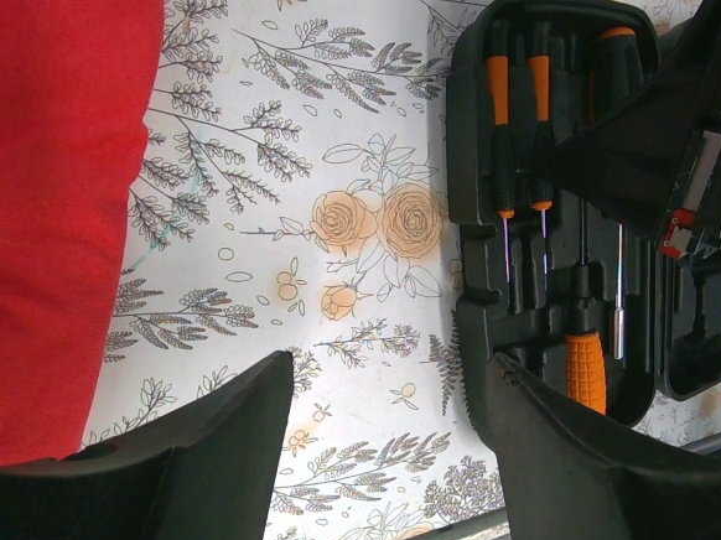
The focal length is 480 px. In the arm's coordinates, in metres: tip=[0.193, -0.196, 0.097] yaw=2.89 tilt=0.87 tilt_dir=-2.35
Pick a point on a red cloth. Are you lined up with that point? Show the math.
Red cloth: pixel (78, 61)
Spot straight below the gripper: (292, 319)
Error right in the image ≈ -0.076 m
Error up in the image ≈ 0.094 m
Image right, in the arm's axes = (cos(yaw), sin(yaw)) = (cos(2.89), sin(2.89)) = (-0.969, 0.249)
Image up, in the arm's axes = (-sin(yaw), cos(yaw)) = (-0.249, -0.969)
Move = error right · image right + error up · image up = -0.076 · (-0.969, 0.249) + 0.094 · (-0.249, -0.969) = (0.050, -0.110) m
Goal = tip + move = (0.193, -0.196) + (0.050, -0.110) = (0.243, -0.306) m
Length of the move = √(0.050² + (-0.110)²) = 0.121 m
Lined up (within 0.02 m)? 0.121 ≥ 0.02, so no
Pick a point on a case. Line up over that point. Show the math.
Case: pixel (695, 312)
Spot straight below the gripper: (292, 319)
Error right in the image ≈ 0.302 m
Error up in the image ≈ -0.019 m
Image right, in the arm's axes = (cos(yaw), sin(yaw)) = (cos(2.89), sin(2.89)) = (-0.969, 0.249)
Image up, in the arm's axes = (-sin(yaw), cos(yaw)) = (-0.249, -0.969)
Move = error right · image right + error up · image up = 0.302 · (-0.969, 0.249) + (-0.019) · (-0.249, -0.969) = (-0.288, 0.094) m
Goal = tip + move = (0.193, -0.196) + (-0.288, 0.094) = (-0.095, -0.102) m
Length of the move = √((-0.288)² + 0.094²) = 0.303 m
Already lined up (within 0.02 m)? 0.303 ≥ 0.02, so no
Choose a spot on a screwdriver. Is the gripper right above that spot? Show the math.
Screwdriver: pixel (617, 74)
Spot straight below the gripper: (292, 319)
Error right in the image ≈ 0.180 m
Error up in the image ≈ 0.128 m
Image right, in the arm's axes = (cos(yaw), sin(yaw)) = (cos(2.89), sin(2.89)) = (-0.969, 0.249)
Image up, in the arm's axes = (-sin(yaw), cos(yaw)) = (-0.249, -0.969)
Move = error right · image right + error up · image up = 0.180 · (-0.969, 0.249) + 0.128 · (-0.249, -0.969) = (-0.206, -0.079) m
Goal = tip + move = (0.193, -0.196) + (-0.206, -0.079) = (-0.013, -0.275) m
Length of the move = √((-0.206)² + (-0.079)²) = 0.221 m
Lined up (within 0.02 m)? 0.221 ≥ 0.02, so no
